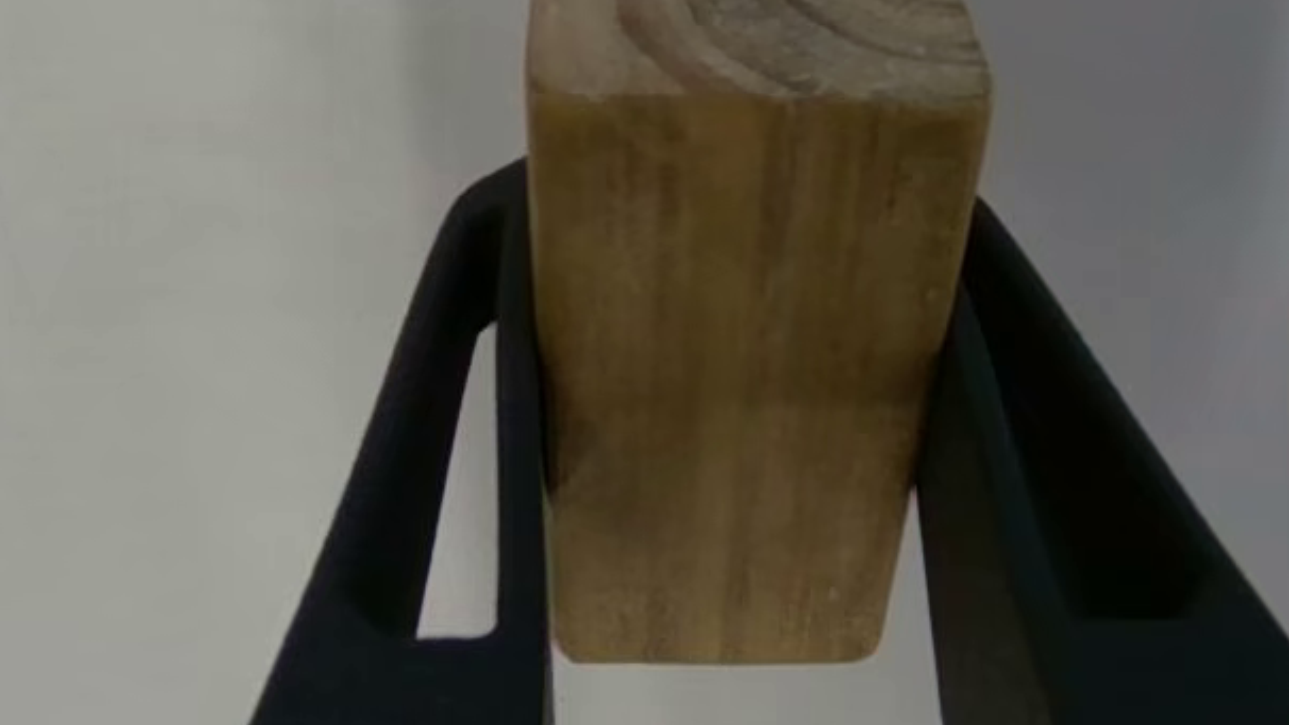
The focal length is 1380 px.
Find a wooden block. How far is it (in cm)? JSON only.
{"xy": [762, 90], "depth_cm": 8.6}
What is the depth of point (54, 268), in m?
0.16
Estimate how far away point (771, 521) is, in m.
0.11
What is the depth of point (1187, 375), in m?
0.16
